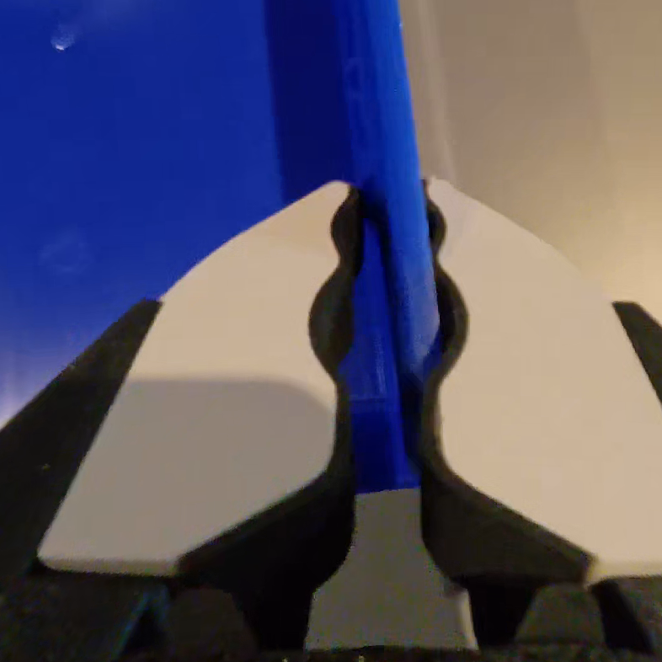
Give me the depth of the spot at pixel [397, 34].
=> Around 10.9 centimeters.
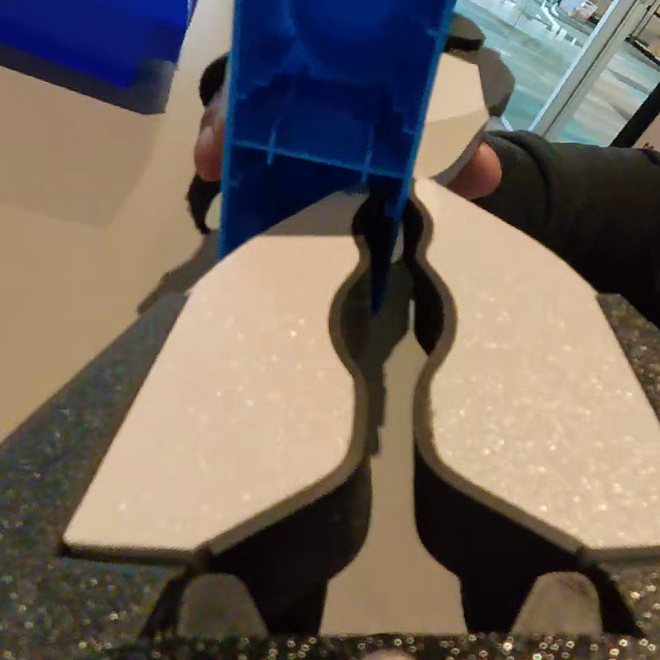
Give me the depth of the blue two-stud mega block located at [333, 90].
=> Around 11.5 centimeters.
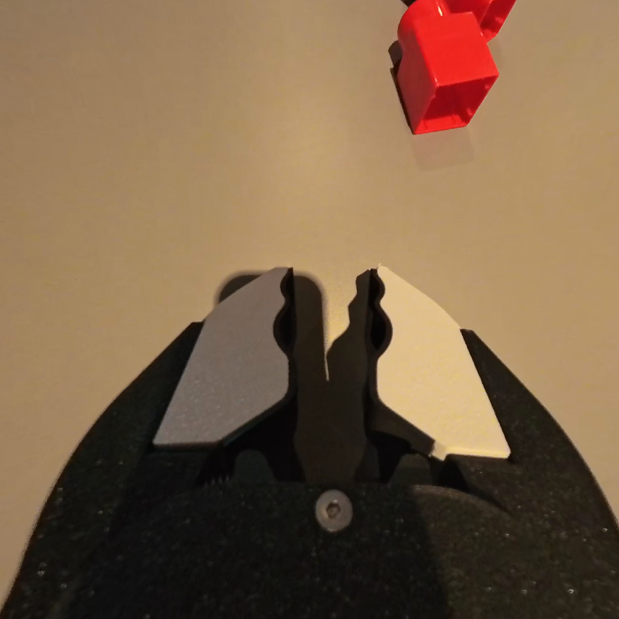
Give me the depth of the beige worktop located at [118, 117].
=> Around 16.4 centimeters.
